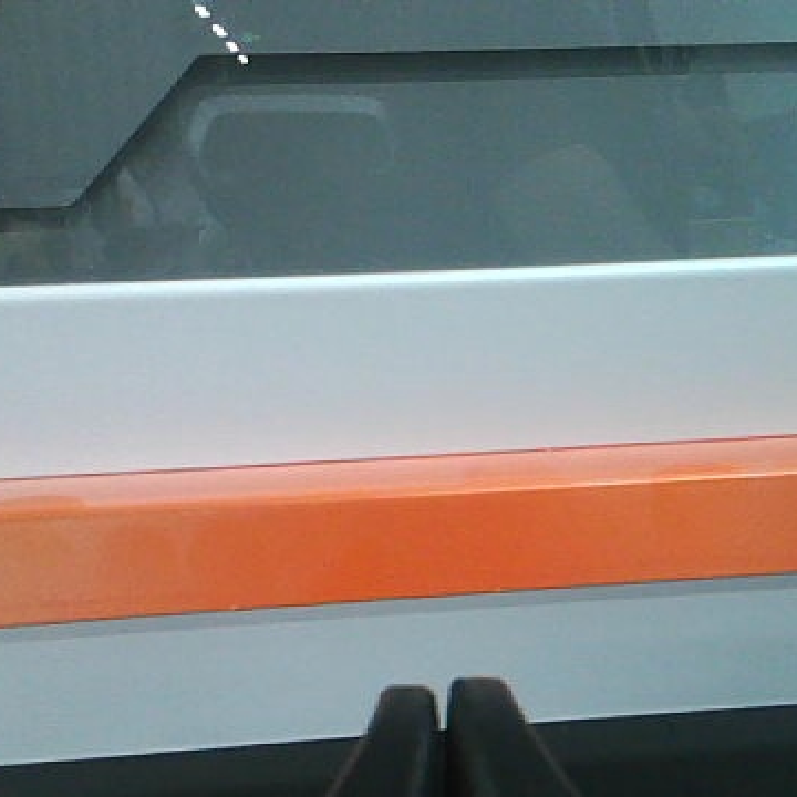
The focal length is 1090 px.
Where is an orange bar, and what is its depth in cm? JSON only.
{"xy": [147, 543], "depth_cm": 20.0}
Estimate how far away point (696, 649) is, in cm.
24.2
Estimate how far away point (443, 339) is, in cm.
21.4
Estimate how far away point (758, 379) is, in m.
0.226
